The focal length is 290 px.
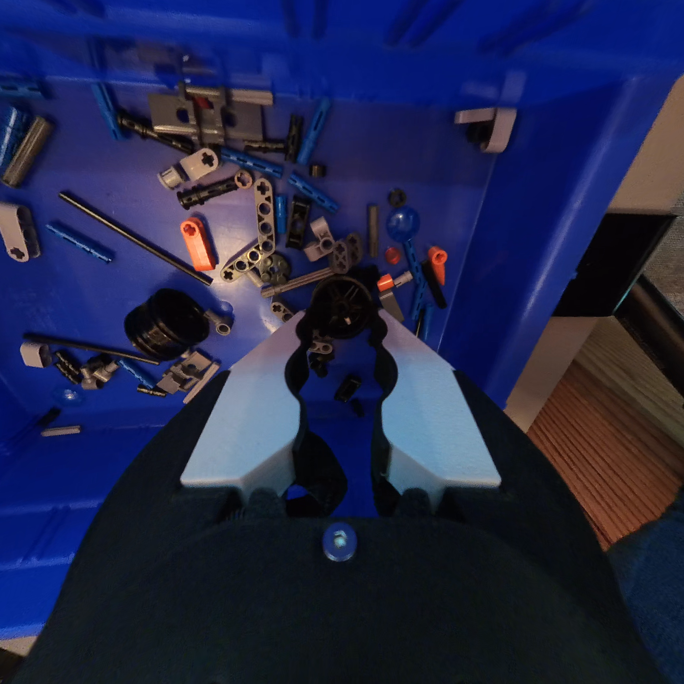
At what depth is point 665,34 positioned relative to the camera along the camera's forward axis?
62 mm

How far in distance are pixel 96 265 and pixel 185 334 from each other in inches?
2.10

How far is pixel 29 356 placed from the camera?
153mm

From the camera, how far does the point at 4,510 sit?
15.5cm

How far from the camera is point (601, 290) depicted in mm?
173

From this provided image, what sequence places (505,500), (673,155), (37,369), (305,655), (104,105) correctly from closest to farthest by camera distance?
(305,655)
(505,500)
(104,105)
(673,155)
(37,369)

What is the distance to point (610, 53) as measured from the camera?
0.07 m

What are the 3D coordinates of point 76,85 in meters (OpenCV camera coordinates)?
(-0.095, -0.091, 0.102)

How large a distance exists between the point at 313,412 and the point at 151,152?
6.66 inches

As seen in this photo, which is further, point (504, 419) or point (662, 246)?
point (662, 246)

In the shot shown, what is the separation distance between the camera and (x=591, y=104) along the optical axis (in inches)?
3.52

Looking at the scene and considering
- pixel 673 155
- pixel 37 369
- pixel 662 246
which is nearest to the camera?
pixel 673 155

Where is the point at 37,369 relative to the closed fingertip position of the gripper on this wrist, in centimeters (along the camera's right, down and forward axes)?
(-17.5, 3.2, 1.3)

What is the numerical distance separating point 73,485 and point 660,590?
33.7 cm

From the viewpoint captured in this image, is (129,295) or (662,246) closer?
(129,295)

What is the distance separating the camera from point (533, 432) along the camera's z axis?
409 mm

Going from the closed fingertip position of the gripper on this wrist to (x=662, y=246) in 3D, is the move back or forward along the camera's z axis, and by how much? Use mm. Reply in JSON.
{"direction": "forward", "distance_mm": 839}

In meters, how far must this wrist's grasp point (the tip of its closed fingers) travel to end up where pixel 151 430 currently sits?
0.16

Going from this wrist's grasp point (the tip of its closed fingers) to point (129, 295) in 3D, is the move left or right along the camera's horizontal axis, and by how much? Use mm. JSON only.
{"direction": "left", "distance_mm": 109}

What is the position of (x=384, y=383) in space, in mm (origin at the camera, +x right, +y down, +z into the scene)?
(16, 15, 105)

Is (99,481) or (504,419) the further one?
(99,481)

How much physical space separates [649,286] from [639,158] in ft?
0.38

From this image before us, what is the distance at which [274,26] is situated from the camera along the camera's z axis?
6.4 centimetres

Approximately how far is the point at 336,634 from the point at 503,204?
5.99 inches

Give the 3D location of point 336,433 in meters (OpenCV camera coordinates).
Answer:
(-0.004, 0.065, 0.203)

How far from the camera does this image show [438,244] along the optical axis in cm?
15.0

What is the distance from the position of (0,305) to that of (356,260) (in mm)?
178
